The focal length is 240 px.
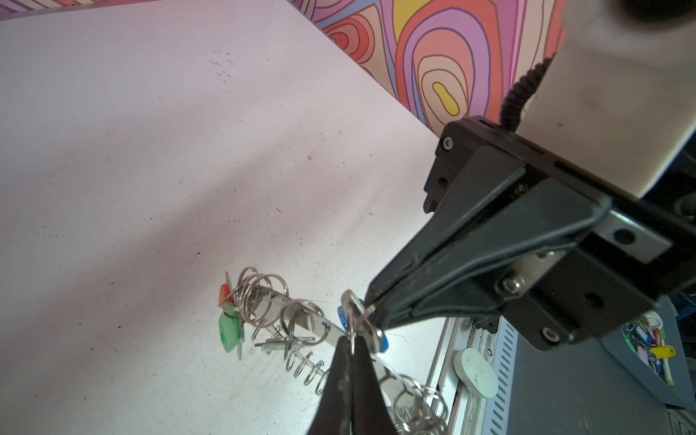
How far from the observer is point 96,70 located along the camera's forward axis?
332 mm

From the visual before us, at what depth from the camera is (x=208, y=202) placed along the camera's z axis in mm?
313

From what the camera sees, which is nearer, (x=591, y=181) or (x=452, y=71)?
(x=591, y=181)

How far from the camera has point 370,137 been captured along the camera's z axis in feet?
1.63

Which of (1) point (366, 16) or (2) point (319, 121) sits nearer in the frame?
(2) point (319, 121)

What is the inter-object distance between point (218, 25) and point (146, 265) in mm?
445

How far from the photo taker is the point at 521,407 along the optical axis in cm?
35.7

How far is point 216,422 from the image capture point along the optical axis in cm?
22.7

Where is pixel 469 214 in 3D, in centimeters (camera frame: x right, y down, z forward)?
(4.4, 0.0, 8.9)

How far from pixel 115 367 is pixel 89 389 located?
0.062 ft

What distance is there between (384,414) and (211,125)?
1.341 ft

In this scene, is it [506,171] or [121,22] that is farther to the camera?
[121,22]

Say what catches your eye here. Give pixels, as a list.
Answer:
- green-tagged key (229, 331)
- blue-tagged key (342, 318)
- red-orange-tagged key (225, 292)

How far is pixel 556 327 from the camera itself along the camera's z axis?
0.10 m

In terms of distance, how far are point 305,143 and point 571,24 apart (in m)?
0.38

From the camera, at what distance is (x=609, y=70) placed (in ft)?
0.26

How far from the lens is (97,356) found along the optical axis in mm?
215

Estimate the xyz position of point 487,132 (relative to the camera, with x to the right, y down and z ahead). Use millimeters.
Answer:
(64, -35, 114)
